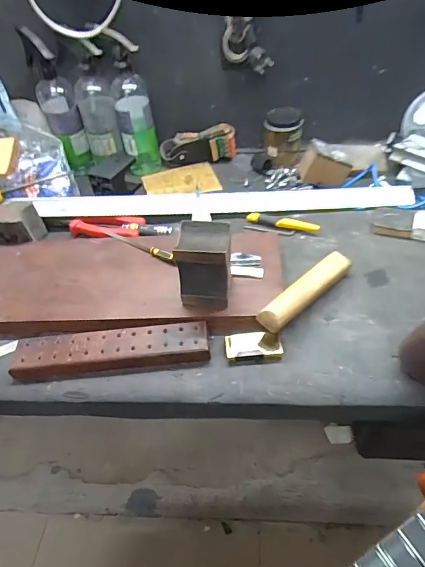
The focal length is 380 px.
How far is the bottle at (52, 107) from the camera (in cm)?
72.6
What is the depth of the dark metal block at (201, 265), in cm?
48.6
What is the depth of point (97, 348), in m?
0.481
